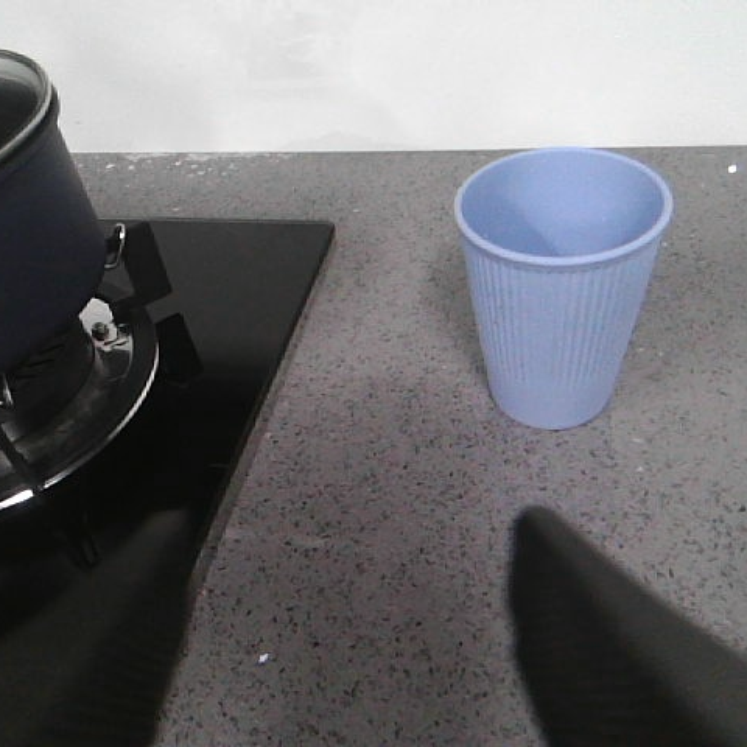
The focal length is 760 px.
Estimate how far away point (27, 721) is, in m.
0.06
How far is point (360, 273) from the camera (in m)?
0.47
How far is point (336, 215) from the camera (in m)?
0.51
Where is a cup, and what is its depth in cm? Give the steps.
Location: (562, 224)
Edges: (498, 405), (582, 149)
Span in pixels = √((582 − 498)² + (405 − 149)²) = 269 px
Actual span ≈ 11.9 cm
Depth = focal length × actual span ÷ span in pixels = 760 × 11.9 ÷ 269 = 33.6 cm
